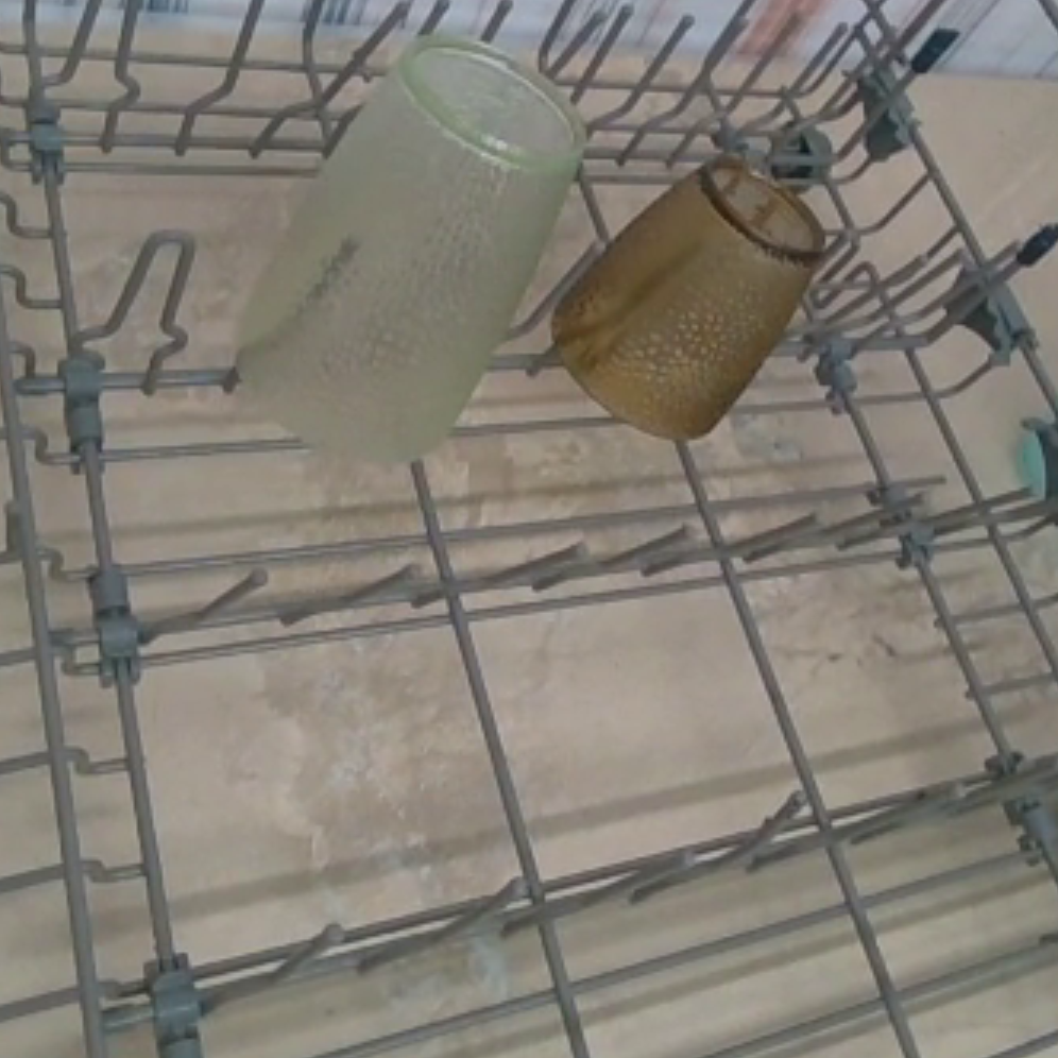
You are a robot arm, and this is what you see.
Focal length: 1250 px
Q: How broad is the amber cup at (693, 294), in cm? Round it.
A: Approximately 6 cm
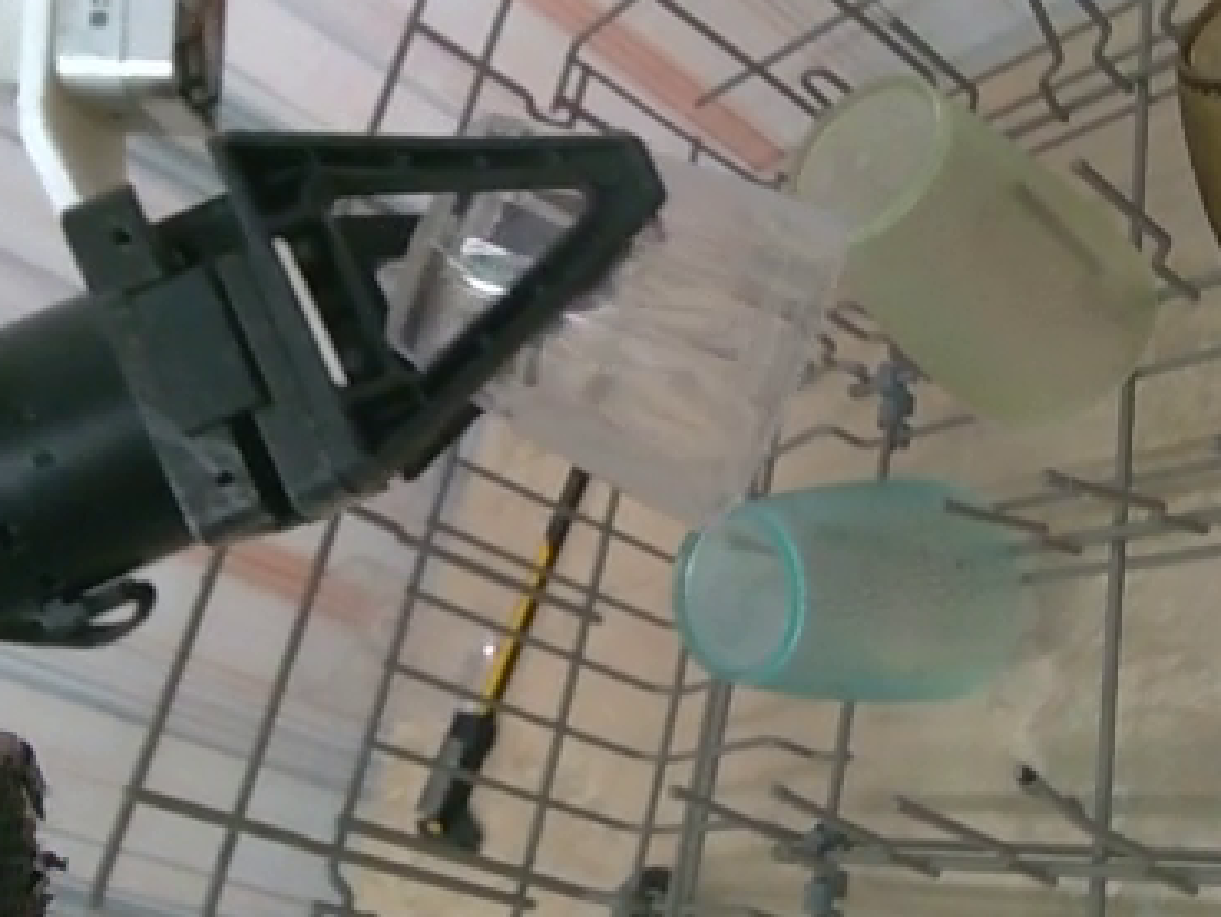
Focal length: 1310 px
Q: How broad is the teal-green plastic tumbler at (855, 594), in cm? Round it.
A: Approximately 7 cm
